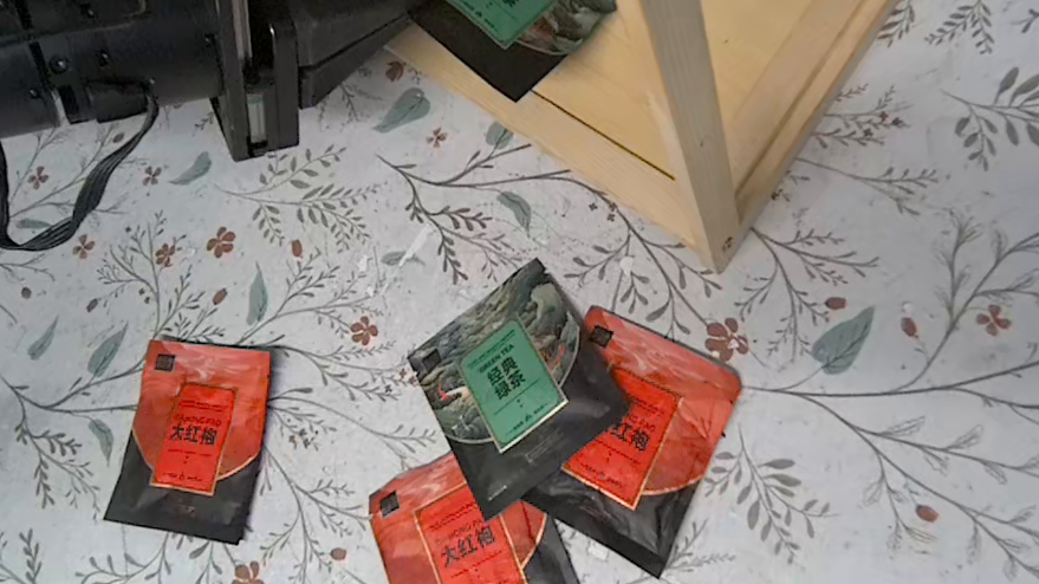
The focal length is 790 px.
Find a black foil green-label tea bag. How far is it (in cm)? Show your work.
Location: (523, 393)
Edges: (459, 317), (565, 460)
Size in pixels = √((565 - 459)² + (460 - 317)²) = 178 px
True size ≈ 8.7 cm
Depth = focal length × true size / size in pixels = 790 × 8.7 / 178 = 38.6 cm
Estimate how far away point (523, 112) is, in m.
0.39
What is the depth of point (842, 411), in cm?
33.6
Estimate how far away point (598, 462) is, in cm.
34.8
